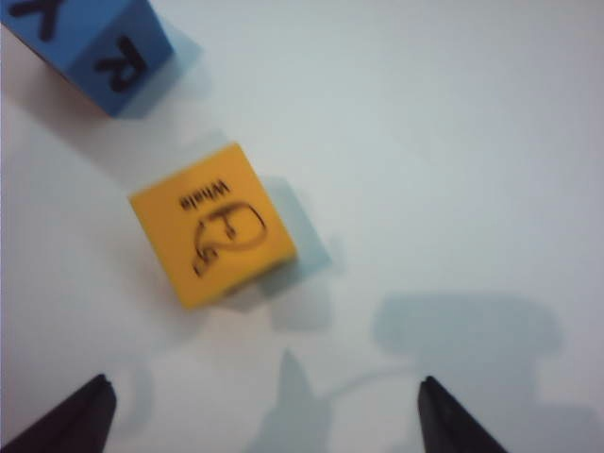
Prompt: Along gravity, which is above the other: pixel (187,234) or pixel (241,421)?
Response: pixel (187,234)

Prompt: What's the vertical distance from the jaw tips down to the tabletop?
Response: about 117 mm

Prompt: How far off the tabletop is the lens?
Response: about 218 mm

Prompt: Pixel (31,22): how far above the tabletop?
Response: about 50 mm

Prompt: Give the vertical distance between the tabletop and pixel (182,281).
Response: about 49 mm

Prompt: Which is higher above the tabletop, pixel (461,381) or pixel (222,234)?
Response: pixel (222,234)

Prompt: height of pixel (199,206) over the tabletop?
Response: about 49 mm

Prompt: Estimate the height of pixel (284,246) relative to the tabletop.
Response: about 48 mm

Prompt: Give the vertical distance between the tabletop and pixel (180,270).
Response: about 49 mm

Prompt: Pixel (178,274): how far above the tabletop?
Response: about 49 mm

